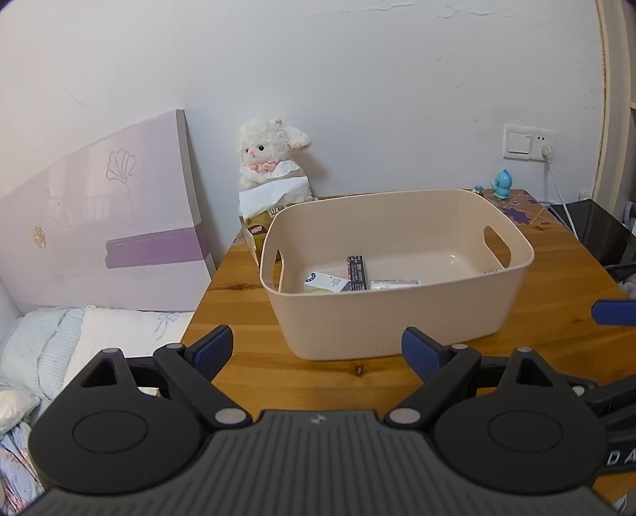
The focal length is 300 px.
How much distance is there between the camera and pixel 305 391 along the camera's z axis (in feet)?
0.988

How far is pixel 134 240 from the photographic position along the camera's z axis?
0.705 meters

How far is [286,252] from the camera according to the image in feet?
1.349

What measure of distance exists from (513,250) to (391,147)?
0.429 m

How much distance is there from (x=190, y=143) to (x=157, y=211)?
192 millimetres

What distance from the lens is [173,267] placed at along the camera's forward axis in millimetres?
731

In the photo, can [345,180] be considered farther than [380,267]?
Yes

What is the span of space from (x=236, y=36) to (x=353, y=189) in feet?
1.535

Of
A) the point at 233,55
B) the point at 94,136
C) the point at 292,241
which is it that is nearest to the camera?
the point at 292,241

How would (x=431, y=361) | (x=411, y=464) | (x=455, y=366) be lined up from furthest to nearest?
1. (x=431, y=361)
2. (x=455, y=366)
3. (x=411, y=464)

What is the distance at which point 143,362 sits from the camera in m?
0.086

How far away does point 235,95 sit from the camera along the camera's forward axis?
0.589 meters

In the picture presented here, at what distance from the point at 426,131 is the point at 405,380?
55.4cm

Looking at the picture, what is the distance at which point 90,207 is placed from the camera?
677mm

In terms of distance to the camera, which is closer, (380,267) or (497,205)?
(380,267)

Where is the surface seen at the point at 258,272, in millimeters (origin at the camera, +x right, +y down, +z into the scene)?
(-103, 23, 500)

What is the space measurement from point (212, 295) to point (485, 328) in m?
0.402

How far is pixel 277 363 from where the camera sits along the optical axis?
0.338m

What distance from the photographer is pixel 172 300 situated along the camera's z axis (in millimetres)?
787

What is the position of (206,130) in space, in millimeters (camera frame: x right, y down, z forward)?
(-271, -310, 638)

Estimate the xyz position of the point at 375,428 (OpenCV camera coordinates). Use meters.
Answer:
(0.012, 0.037, 0.056)

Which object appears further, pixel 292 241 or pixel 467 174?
pixel 467 174

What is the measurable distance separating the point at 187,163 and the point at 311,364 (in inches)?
22.15
